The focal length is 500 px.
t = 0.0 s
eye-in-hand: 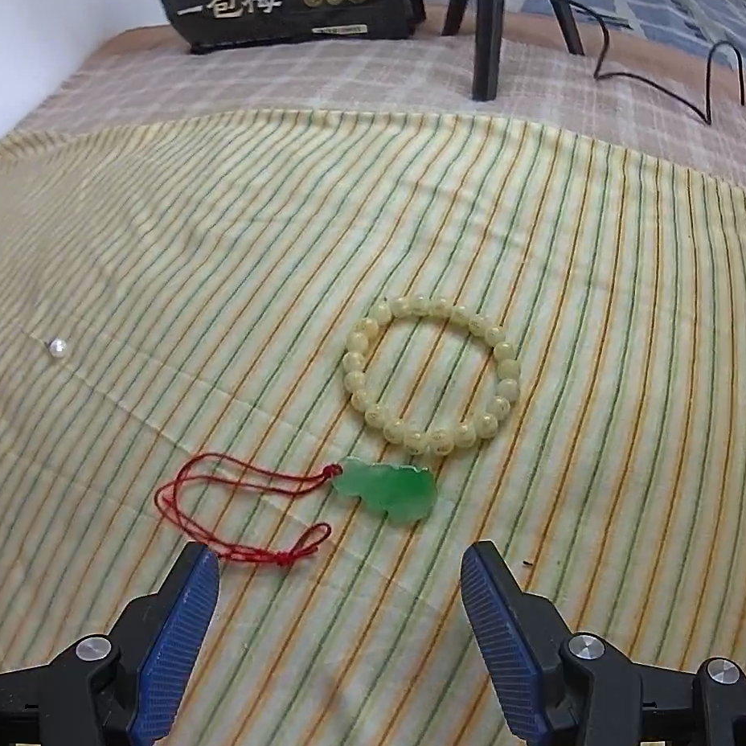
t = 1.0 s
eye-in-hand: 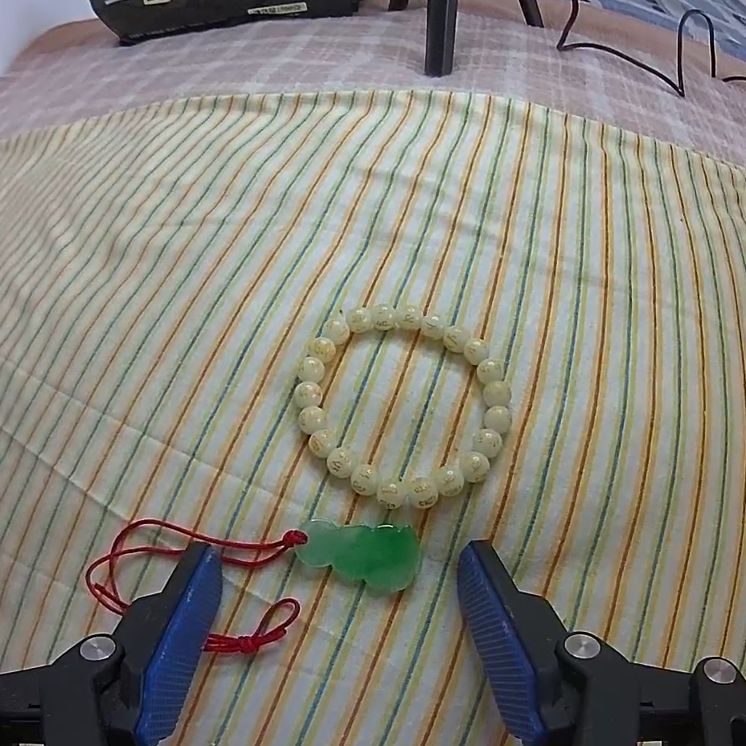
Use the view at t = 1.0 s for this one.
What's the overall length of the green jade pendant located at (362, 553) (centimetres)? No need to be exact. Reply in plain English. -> around 3cm
